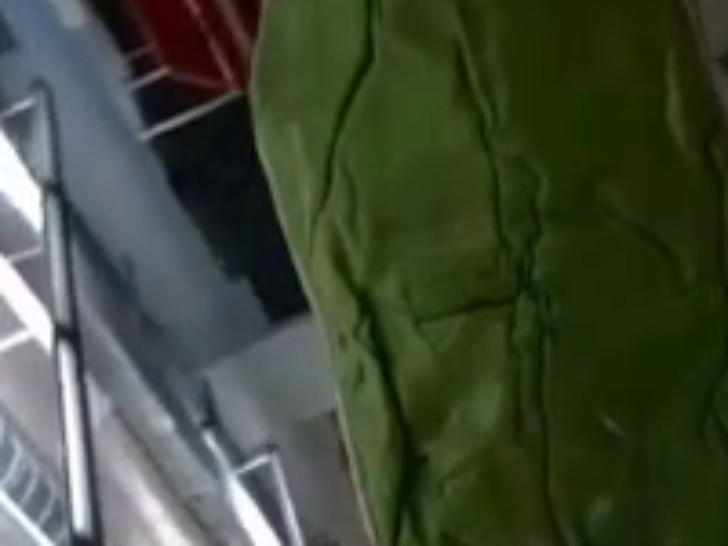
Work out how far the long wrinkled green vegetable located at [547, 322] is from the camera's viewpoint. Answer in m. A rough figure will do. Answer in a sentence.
Measured from the camera, the long wrinkled green vegetable located at [547, 322] is 0.08 m away.
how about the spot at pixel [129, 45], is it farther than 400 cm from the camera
yes
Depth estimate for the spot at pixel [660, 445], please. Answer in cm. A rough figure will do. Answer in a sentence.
From the viewpoint of this photo, the spot at pixel [660, 445] is 8 cm away.
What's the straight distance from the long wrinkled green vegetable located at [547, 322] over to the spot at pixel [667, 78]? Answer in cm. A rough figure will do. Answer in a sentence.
The 3D distance between the long wrinkled green vegetable located at [547, 322] and the spot at pixel [667, 78] comes to 2 cm.
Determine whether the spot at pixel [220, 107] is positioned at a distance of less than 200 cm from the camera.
no
